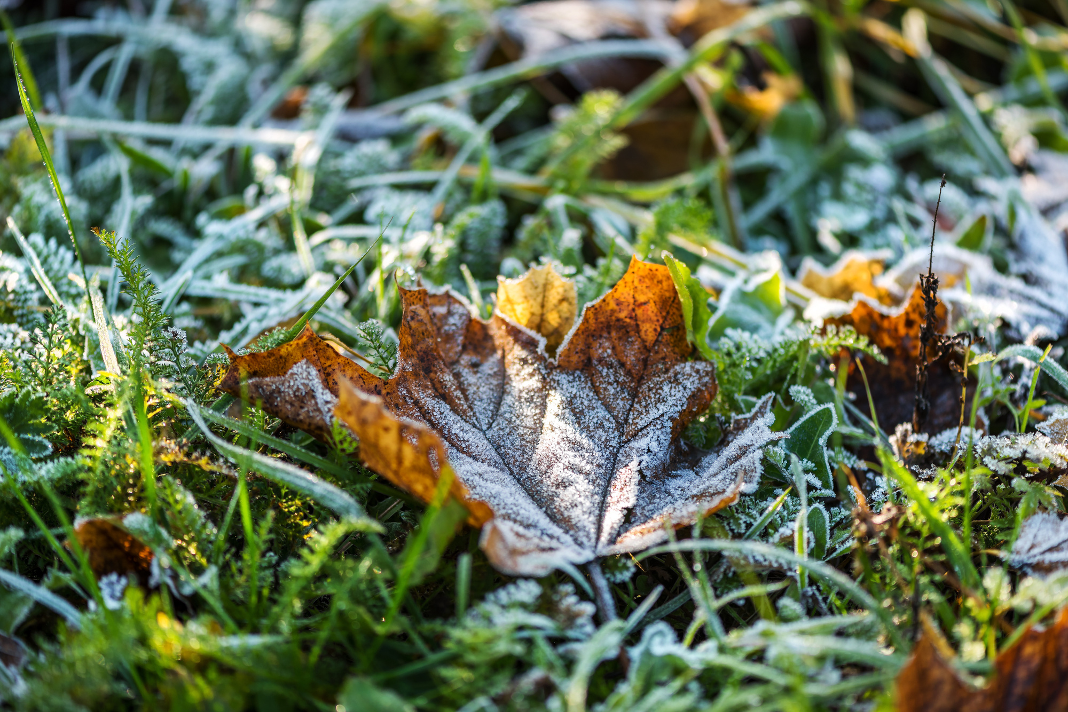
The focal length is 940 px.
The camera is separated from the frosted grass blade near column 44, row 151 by 19.7 centimeters.
